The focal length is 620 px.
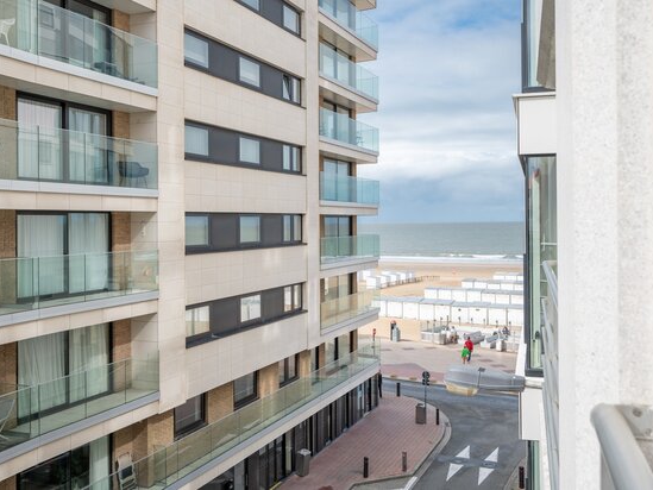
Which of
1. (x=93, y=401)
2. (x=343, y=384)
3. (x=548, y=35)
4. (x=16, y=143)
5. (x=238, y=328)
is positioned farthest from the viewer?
(x=343, y=384)

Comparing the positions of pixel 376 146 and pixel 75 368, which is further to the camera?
pixel 376 146

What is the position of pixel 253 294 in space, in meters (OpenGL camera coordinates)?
(-2.40, -1.63, -20.38)

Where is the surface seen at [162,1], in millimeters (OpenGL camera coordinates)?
(-4081, 6045, -15332)

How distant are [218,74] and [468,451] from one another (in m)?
17.7

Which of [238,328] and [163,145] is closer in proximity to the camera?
[163,145]

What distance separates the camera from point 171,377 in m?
16.0

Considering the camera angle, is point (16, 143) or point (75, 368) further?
point (75, 368)

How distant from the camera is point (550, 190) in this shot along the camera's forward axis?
22.1 ft

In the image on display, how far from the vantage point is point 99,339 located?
1469cm

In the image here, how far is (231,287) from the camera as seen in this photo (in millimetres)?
19007

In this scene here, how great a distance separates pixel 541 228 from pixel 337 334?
1763 centimetres

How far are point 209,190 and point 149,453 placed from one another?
24.0 ft

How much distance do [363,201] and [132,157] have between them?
1478cm

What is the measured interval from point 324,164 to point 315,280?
547cm

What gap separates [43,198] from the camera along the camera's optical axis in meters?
12.1

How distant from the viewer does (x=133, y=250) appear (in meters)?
15.1

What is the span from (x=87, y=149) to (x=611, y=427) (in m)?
13.2

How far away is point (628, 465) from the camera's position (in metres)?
1.16

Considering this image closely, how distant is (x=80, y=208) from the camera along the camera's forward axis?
1301 centimetres

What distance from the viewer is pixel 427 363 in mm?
38800

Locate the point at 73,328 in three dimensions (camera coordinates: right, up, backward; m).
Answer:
(-5.40, -1.79, -13.13)

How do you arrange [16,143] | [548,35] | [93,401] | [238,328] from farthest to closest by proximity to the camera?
[238,328]
[93,401]
[16,143]
[548,35]
